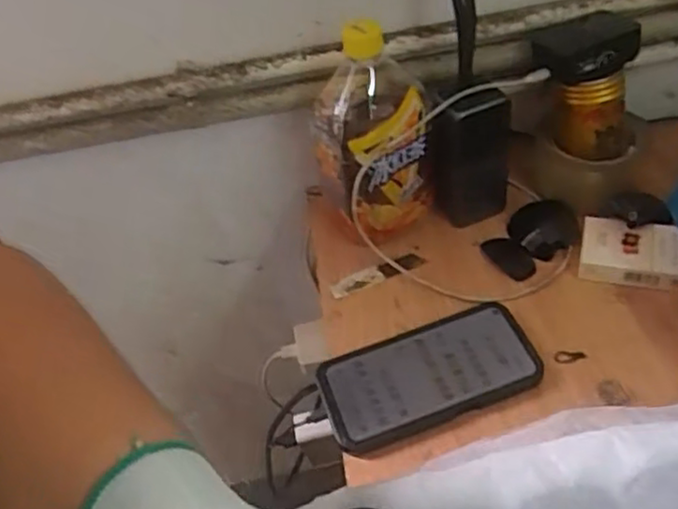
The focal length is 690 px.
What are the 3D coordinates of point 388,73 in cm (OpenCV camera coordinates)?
(4.4, -16.1, 61.5)

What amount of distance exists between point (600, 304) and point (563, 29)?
0.243 metres

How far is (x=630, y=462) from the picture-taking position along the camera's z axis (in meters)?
0.354

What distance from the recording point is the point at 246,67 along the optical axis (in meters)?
0.601

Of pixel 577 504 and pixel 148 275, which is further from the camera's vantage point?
pixel 148 275

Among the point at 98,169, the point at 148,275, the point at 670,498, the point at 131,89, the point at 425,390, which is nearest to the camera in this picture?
the point at 670,498

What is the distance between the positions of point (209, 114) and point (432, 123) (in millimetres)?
202

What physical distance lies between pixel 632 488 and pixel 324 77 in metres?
0.419

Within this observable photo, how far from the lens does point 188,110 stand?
0.623m

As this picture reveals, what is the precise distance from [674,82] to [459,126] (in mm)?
293

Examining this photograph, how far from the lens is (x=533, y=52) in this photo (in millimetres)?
609

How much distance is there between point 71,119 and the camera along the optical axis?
0.615 metres

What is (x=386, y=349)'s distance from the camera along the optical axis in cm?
55.5

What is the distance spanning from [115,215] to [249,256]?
15.4cm

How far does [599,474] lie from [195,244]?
53.6 centimetres

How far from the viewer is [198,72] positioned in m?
0.605

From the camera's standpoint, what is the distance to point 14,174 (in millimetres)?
651

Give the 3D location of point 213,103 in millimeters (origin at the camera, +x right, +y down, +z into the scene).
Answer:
(-112, -135, 622)

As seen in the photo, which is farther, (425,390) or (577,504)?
(425,390)

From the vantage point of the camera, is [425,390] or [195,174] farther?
[195,174]

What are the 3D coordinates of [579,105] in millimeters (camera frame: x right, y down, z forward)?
(210, -130, 599)

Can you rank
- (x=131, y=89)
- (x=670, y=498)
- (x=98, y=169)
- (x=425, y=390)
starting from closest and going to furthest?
(x=670, y=498), (x=425, y=390), (x=131, y=89), (x=98, y=169)

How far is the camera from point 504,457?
360 mm
